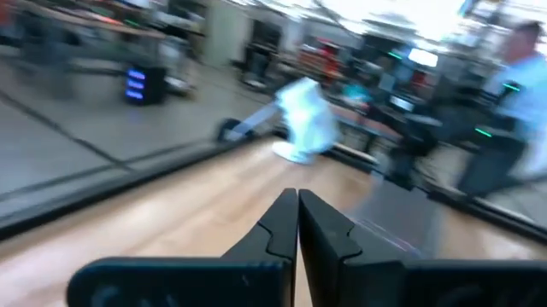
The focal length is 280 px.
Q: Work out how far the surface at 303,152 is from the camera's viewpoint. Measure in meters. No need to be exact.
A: Approximately 0.68 meters.
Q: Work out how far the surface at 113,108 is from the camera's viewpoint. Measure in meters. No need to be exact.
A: Approximately 3.06 meters.
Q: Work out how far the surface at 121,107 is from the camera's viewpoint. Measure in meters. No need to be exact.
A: Approximately 3.19 meters.
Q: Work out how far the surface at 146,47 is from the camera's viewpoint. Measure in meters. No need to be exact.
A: Approximately 3.89 meters.
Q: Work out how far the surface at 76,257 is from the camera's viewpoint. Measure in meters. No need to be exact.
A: Approximately 0.27 meters.
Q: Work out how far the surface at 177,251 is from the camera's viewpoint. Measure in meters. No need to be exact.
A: Approximately 0.31 meters.
